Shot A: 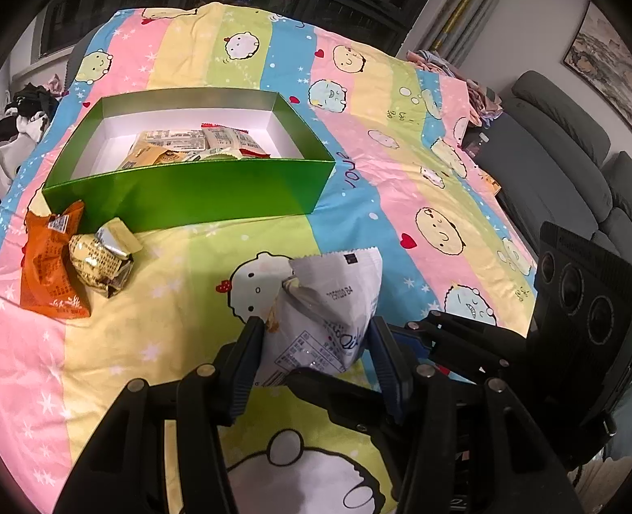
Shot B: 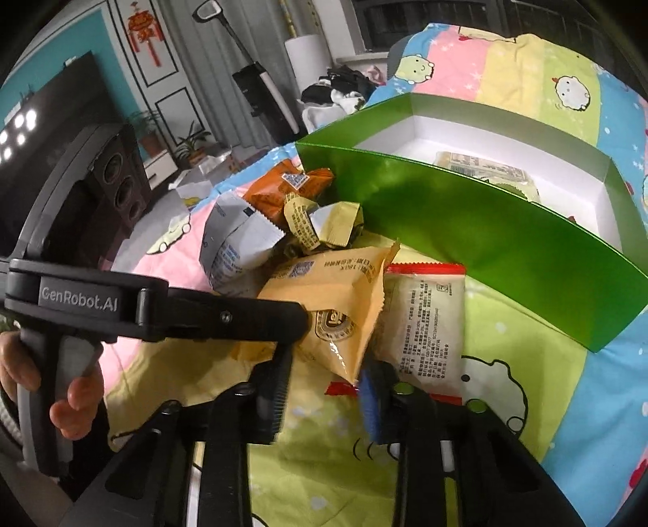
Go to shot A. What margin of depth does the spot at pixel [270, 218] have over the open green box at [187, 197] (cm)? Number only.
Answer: 6.9
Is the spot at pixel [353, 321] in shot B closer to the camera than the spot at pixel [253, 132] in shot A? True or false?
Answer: True
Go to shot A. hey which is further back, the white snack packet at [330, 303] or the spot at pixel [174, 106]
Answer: spot at pixel [174, 106]
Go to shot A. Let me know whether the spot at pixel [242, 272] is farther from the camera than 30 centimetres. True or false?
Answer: False
